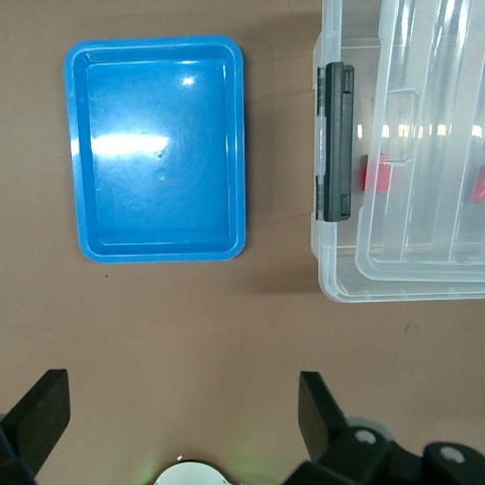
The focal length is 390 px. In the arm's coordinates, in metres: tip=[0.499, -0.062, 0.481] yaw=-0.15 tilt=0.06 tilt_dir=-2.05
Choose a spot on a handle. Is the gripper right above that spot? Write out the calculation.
Handle: pixel (336, 141)
Where the gripper would land: (207, 242)
Gap right in the image ≈ 0.153 m
Gap up in the image ≈ 0.137 m
Image right, in the arm's axes = (cos(yaw), sin(yaw)) = (cos(-0.15), sin(-0.15)) = (0.989, -0.149)
Image up, in the arm's axes = (-sin(yaw), cos(yaw)) = (0.149, 0.989)
Move = gap right × image right + gap up × image up = 0.153 × (0.989, -0.149) + 0.137 × (0.149, 0.989) = (0.172, 0.113) m
Target = tip + move = (0.499, -0.062) + (0.172, 0.113) = (0.671, 0.051) m
Length of the move = √(0.172² + 0.113²) = 0.206 m
Lined up (within 0.02 m)? 0.206 ≥ 0.02, so no
